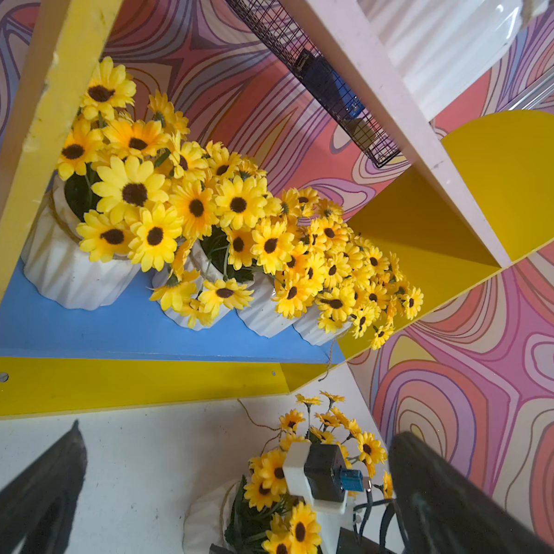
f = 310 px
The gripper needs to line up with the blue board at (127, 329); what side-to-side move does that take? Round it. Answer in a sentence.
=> Taken left-right from the claw, the blue board at (127, 329) is located 10 centimeters to the left.
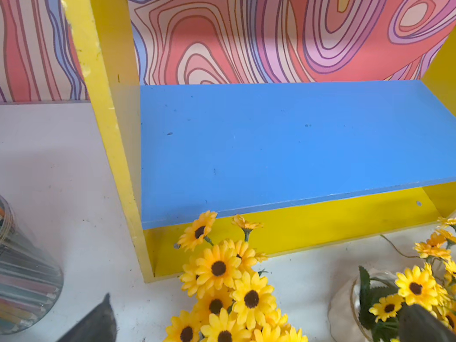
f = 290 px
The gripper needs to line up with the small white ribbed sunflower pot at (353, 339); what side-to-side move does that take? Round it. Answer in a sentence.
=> Taken left-right from the claw, the small white ribbed sunflower pot at (353, 339) is located 11 centimeters to the right.
